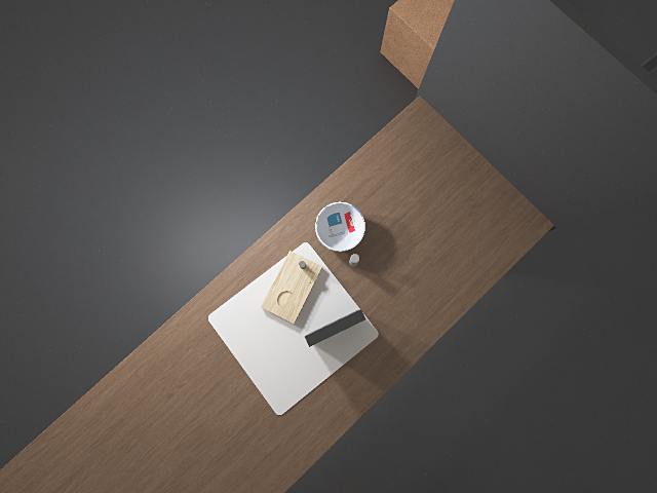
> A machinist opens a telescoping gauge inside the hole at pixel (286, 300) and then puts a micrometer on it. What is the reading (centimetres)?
4.6cm
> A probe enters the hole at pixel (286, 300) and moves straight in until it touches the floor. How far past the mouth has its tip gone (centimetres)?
0.4cm
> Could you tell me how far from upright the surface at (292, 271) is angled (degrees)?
90°
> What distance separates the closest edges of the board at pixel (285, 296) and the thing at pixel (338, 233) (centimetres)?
4.9cm
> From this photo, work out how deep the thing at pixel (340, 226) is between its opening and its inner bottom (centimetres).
5.6cm
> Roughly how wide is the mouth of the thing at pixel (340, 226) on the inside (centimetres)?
11.7cm
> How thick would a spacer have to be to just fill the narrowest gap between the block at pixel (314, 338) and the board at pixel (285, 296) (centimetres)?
4.1cm
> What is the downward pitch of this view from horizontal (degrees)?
81°
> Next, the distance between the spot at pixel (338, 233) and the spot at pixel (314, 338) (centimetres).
29.8cm
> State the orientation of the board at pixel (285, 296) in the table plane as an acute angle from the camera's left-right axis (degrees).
64°
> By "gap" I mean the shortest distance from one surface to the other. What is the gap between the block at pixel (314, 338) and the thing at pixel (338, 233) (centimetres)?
14.7cm
